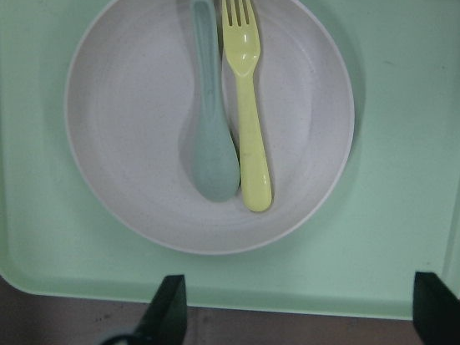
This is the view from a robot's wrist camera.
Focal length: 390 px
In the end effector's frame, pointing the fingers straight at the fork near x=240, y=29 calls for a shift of 3.3 cm left and 12.7 cm up.
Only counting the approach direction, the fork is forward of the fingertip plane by 12.4 cm.
